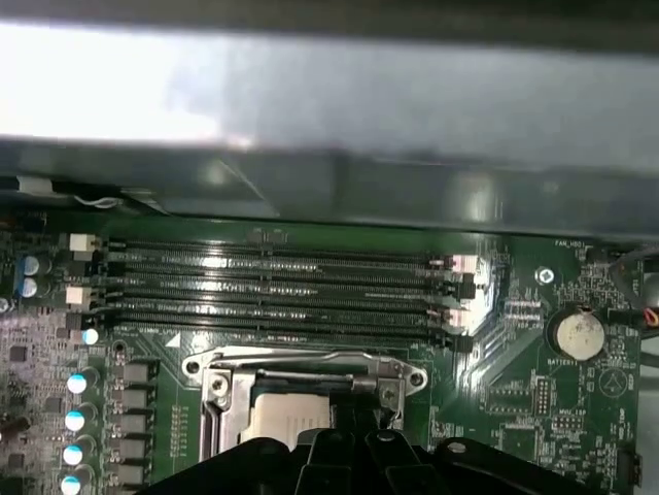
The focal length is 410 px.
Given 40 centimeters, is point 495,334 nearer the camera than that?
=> yep
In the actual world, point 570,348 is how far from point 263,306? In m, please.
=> About 0.130 meters apart.
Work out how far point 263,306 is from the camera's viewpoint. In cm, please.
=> It's about 17.3 centimeters away.
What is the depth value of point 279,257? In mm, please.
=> I'd estimate 173 millimeters.
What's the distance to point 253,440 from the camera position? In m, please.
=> Estimated at 0.110 meters.
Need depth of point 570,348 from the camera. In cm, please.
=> About 16.8 centimeters.
